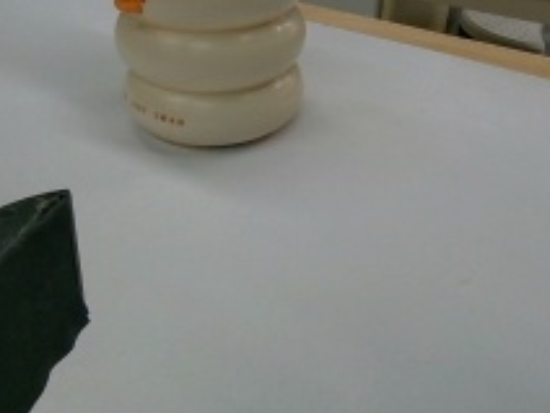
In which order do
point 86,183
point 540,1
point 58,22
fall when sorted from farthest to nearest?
point 540,1 → point 58,22 → point 86,183

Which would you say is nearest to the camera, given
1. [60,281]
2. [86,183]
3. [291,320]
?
[60,281]

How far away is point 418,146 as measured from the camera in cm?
31.3

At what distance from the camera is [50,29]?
0.449 m

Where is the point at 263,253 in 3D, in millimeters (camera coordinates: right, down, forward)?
(-5, 20, 243)

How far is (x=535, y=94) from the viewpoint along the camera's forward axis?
14.43 inches

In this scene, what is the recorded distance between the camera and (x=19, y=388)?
0.074m

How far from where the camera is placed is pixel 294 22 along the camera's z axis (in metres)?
0.289

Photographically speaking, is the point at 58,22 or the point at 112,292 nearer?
the point at 112,292

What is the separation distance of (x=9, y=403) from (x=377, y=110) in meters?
0.302

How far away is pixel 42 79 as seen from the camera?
1.230 ft

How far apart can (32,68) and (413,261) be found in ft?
0.974

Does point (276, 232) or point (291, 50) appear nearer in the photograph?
point (276, 232)

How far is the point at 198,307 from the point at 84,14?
1.158 feet

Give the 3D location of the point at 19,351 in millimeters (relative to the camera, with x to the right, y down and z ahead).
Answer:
(-33, 18, 73)

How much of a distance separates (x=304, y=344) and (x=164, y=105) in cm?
14.8

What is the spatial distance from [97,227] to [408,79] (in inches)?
9.20

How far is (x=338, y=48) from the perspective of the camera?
0.424m

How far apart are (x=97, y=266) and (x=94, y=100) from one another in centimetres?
15.4

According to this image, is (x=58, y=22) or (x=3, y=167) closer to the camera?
(x=3, y=167)

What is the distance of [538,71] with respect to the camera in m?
0.430

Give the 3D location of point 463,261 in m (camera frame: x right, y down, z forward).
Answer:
(0.080, 0.023, 0.240)

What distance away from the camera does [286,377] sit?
0.639ft
